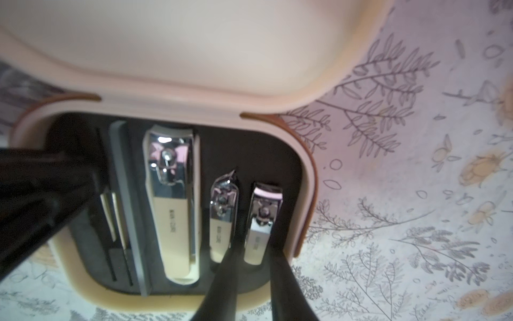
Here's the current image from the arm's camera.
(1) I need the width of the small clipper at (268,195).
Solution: Approximately 1.2 centimetres
